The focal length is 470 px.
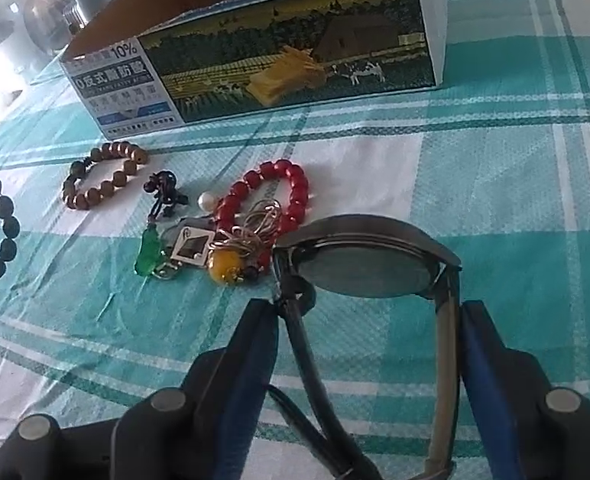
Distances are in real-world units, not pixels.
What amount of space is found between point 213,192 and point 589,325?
0.661 ft

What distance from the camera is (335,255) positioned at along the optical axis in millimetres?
118

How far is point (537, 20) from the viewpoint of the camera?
28.5cm

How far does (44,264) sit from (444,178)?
0.851ft

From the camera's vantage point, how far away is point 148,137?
0.345 m

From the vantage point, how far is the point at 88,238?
0.951 ft

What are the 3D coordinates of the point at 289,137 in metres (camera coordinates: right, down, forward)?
(-0.004, -0.062, 0.285)

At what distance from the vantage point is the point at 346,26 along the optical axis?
0.248 meters

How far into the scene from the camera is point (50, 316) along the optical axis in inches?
10.05

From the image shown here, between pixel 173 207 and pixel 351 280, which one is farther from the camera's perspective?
pixel 173 207

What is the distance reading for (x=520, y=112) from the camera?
233mm

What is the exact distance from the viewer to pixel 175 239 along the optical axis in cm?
25.1

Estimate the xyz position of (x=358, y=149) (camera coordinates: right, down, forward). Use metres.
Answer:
(0.035, -0.050, 0.257)

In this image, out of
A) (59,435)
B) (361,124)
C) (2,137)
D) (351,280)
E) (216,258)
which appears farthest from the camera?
(2,137)

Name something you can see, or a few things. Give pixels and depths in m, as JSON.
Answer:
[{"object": "watch", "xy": [369, 268], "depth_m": 0.121}]

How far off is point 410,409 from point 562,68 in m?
0.226

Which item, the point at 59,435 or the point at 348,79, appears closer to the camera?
the point at 59,435

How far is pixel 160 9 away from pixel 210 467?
1.542ft
